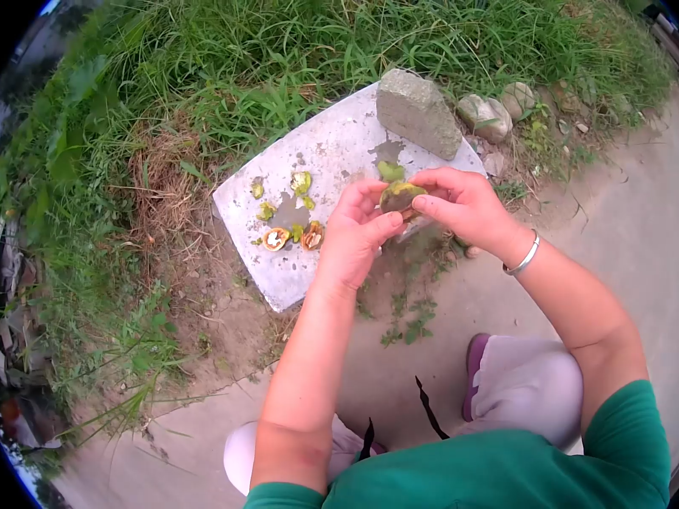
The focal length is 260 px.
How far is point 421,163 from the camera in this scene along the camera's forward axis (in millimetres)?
375

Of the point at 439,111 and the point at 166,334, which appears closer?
the point at 439,111

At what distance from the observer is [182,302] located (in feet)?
2.127

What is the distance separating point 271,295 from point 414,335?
1.096ft

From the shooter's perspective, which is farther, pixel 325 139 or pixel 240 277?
pixel 240 277

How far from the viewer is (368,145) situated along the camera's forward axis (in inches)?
15.40

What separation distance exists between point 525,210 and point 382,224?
535mm

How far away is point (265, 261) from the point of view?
0.410m

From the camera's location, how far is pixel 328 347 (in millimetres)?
267

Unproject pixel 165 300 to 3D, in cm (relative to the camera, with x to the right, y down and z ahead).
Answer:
(-50.4, 13.0, 62.3)

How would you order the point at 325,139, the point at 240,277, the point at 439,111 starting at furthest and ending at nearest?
the point at 240,277 → the point at 325,139 → the point at 439,111

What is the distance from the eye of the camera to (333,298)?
10.70 inches

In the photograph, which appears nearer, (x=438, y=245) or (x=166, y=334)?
(x=438, y=245)

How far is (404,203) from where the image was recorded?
0.828ft

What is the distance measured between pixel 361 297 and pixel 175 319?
546 millimetres

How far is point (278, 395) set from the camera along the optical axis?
0.248m

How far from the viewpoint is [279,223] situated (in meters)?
0.410

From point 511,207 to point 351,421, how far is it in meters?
0.684

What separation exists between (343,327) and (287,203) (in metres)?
0.225

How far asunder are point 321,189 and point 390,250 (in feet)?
0.831

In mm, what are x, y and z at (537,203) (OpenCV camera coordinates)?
(524, -141, 538)

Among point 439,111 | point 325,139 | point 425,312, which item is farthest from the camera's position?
point 425,312

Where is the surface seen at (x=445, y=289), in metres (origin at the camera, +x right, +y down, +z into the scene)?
(0.245, 0.080, 0.564)
